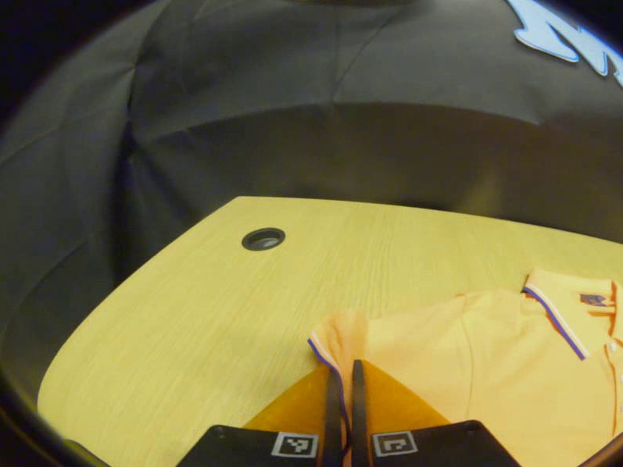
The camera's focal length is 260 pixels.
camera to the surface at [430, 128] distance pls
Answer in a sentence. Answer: It's 0.304 m away.
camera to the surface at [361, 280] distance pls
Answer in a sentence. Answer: It's 0.230 m away.
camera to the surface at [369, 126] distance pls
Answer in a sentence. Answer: It's 0.341 m away.
